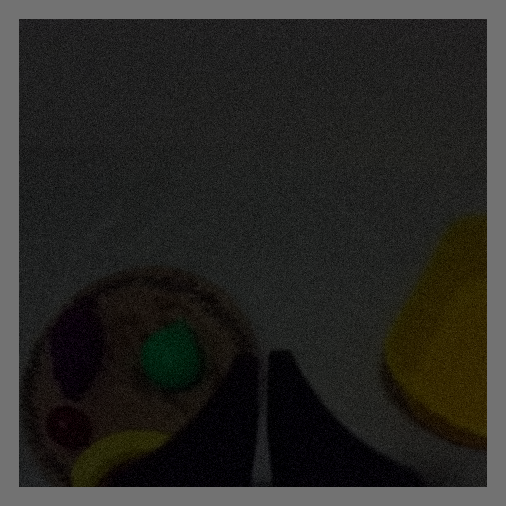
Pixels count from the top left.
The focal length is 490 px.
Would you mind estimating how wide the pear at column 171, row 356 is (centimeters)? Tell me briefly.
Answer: 6.3 cm wide.
